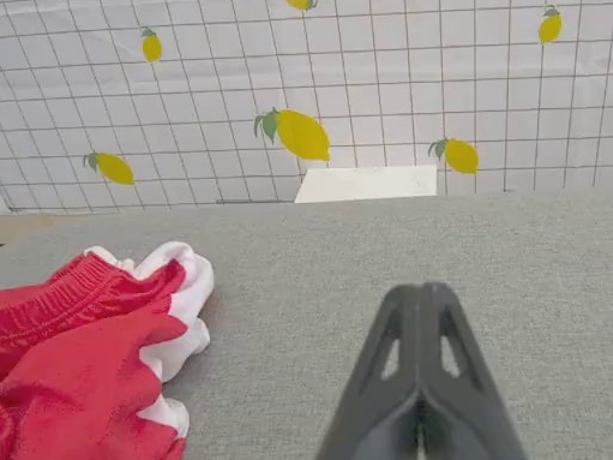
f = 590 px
How far is the point at (572, 96) from me, looking through this camera? [centimeters] Round it.
Answer:
83
Let me know how far beyond the point at (565, 393) the point at (280, 318) sits along the viewing direction. [centimeters] Round it.
Answer:
8
From the camera, how far is the point at (72, 268)? [centimeters] Round it.
Answer:
30
how far away is the point at (324, 166) from the camera in this shot
[centimeters] Round it.
Answer:
98
Estimate depth: the point at (527, 294). [centimeters] Round it.
Answer:
32
Compute the depth of the point at (554, 243) in camera coordinates. [centimeters] Round it.
Answer:
36
